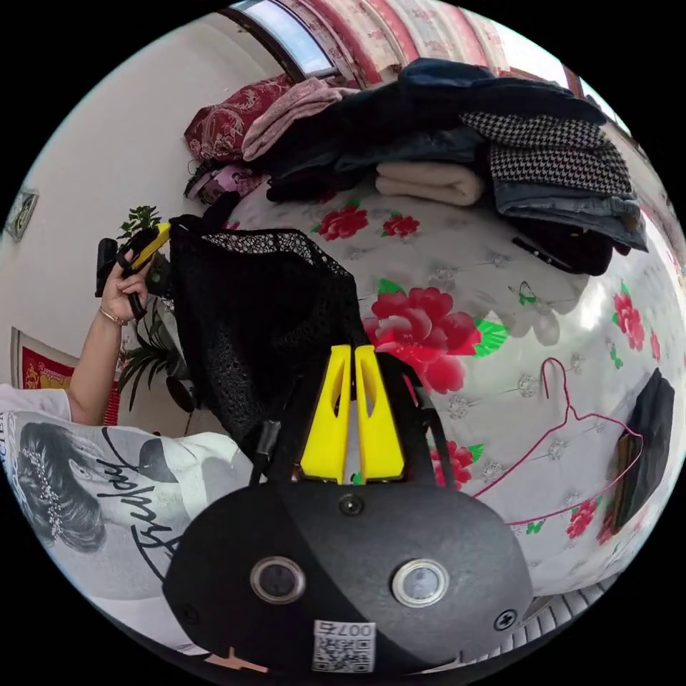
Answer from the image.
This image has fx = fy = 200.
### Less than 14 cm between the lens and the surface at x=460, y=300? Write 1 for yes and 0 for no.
0

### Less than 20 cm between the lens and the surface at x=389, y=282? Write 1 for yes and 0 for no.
0

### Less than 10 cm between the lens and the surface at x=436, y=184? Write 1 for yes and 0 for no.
0

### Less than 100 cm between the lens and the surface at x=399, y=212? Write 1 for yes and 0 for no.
1

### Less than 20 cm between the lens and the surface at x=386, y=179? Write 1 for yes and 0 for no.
0

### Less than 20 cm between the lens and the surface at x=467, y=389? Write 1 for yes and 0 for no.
0

